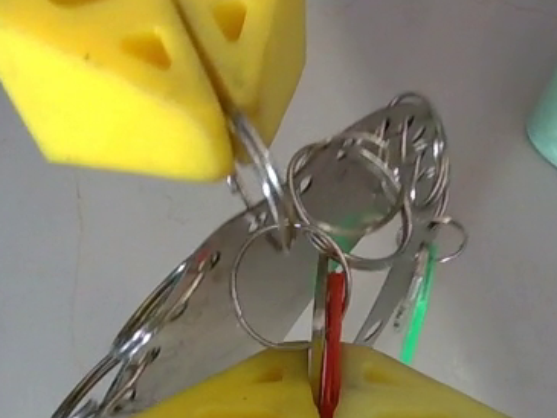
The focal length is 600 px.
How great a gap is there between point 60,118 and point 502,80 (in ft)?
1.45

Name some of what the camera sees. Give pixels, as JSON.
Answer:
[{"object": "keyring", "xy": [359, 186]}, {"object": "green key", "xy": [421, 307]}, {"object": "red key", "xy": [330, 331]}]

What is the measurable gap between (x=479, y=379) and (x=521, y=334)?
3.9 centimetres

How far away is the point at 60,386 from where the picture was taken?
0.28 meters

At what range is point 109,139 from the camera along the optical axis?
0.09m

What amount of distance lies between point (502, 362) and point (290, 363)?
0.26m

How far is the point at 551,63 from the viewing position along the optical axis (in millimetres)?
486

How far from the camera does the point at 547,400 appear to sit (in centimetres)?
29.9

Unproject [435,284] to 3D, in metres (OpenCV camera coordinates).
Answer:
(0.089, 0.042, 0.336)

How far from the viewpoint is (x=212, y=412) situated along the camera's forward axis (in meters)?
0.07

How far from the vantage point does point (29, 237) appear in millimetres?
327

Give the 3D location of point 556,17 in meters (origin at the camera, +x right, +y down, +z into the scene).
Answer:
(0.261, -0.180, 0.535)

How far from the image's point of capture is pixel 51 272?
0.32 metres

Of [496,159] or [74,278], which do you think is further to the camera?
[496,159]

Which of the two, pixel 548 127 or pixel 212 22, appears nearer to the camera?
pixel 212 22

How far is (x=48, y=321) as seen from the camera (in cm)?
30.0

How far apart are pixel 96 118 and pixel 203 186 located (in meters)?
0.28

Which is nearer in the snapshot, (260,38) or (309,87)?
(260,38)
